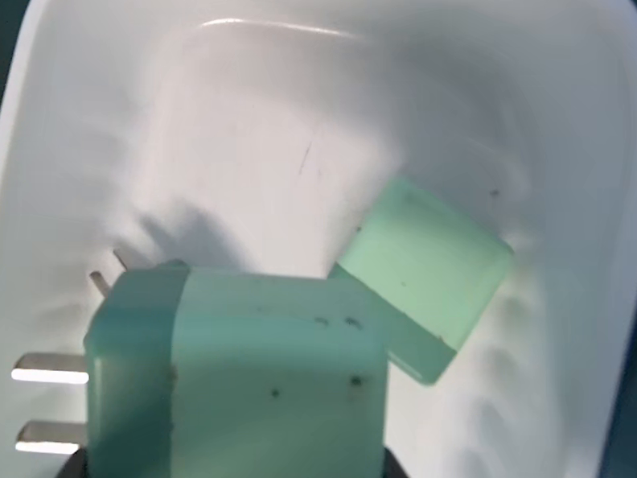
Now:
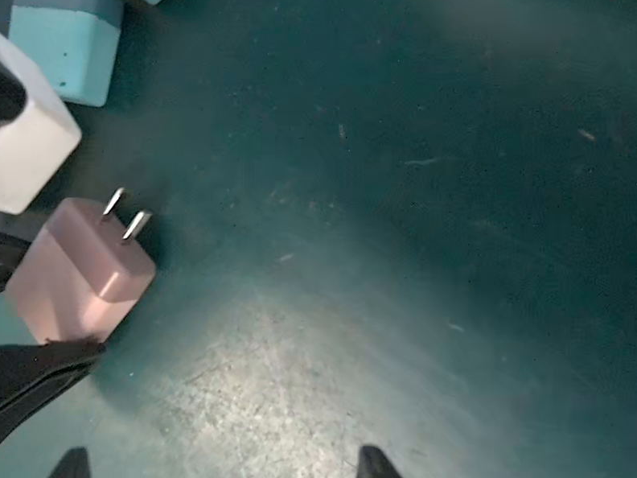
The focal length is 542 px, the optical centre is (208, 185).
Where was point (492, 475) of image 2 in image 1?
out of view
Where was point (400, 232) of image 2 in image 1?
out of view
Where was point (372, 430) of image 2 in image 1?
out of view
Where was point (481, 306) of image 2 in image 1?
out of view
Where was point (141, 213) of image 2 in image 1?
out of view
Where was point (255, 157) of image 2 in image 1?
out of view
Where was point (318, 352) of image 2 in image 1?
out of view
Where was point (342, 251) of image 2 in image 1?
out of view
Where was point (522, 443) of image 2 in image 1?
out of view
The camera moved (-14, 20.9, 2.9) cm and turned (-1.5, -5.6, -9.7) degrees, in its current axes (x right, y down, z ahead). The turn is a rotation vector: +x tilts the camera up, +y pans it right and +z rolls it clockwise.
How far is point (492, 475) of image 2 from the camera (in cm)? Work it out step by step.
Match in image 1: out of view, so can't triangulate
Estimated depth ≈ 17.3 cm
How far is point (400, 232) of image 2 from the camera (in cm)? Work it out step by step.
Match in image 1: out of view, so can't triangulate
Estimated depth ≈ 18.9 cm
